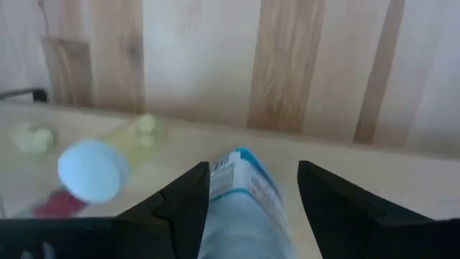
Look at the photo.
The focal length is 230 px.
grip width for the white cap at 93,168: 2.6cm.
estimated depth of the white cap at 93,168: 9.4cm.
